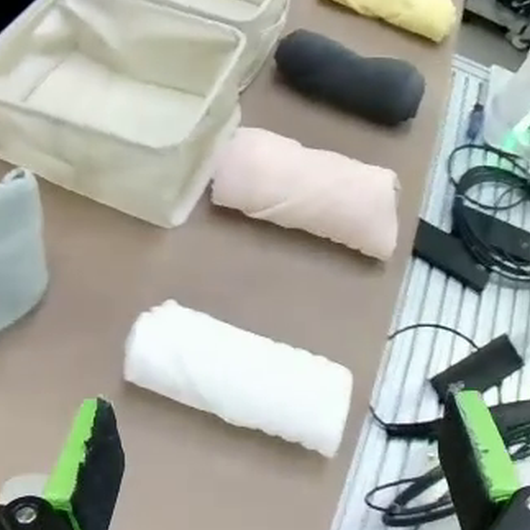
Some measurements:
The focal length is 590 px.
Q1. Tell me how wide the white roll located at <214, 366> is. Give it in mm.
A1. 87 mm

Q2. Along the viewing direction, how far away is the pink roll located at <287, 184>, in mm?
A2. 653 mm

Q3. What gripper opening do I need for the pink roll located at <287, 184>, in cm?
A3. 9.6 cm

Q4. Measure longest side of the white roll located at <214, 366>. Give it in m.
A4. 0.215 m

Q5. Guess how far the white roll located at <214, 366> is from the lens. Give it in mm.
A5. 538 mm

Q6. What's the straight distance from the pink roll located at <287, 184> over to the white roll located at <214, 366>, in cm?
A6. 22.5 cm

